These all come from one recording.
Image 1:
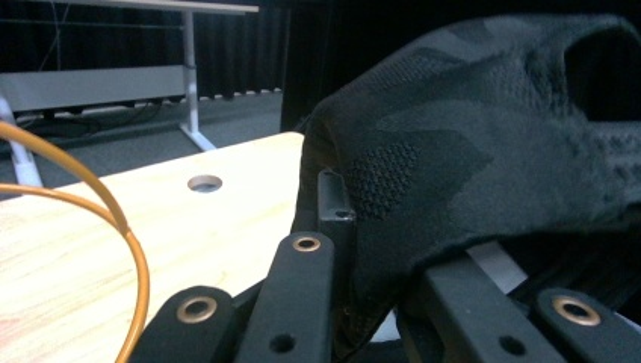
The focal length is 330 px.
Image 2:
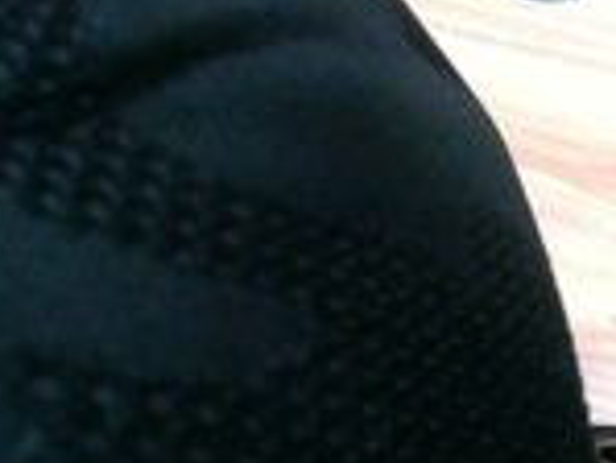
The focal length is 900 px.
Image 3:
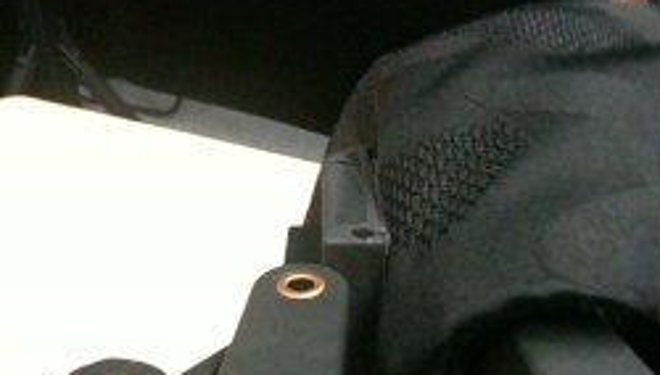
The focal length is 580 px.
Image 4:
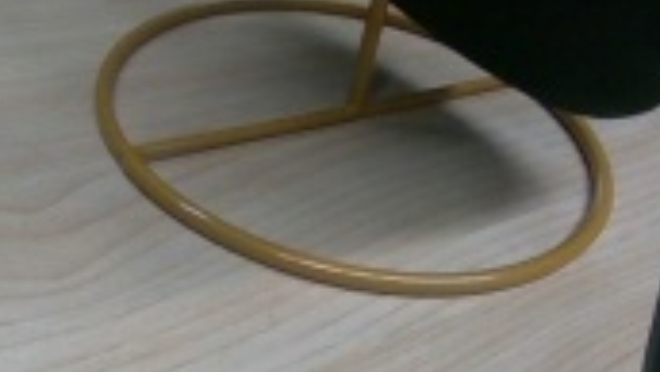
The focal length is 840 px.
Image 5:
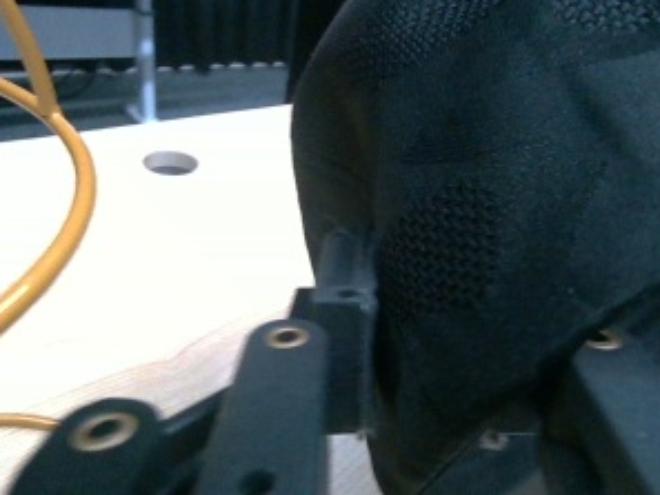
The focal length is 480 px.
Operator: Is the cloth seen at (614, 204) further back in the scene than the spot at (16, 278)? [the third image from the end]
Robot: no
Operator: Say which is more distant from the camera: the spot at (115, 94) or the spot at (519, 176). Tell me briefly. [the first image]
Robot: The spot at (115, 94) sits farther back.
